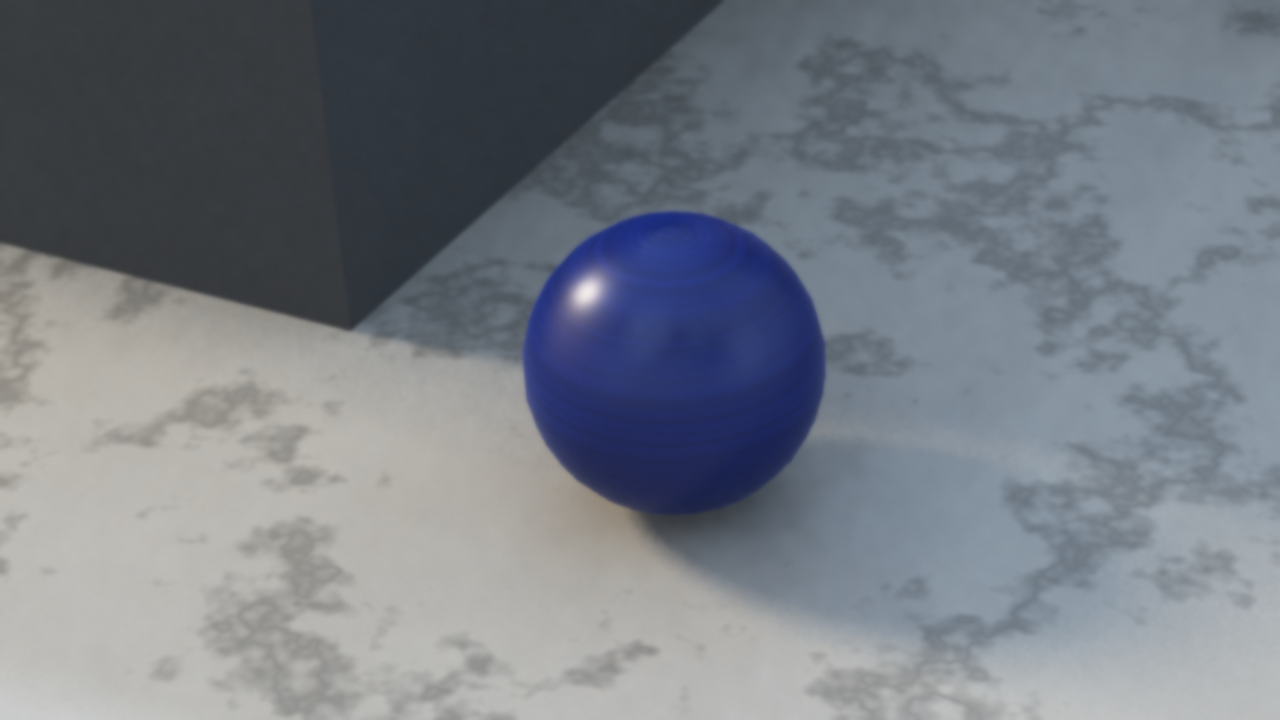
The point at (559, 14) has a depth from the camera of forty-three centimetres.
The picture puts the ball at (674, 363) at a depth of thirty-two centimetres.
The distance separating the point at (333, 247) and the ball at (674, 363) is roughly nine centimetres.
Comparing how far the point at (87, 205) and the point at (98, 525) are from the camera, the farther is the point at (87, 205).
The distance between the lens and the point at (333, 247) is thirty-eight centimetres.
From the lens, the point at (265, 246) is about thirty-nine centimetres away.
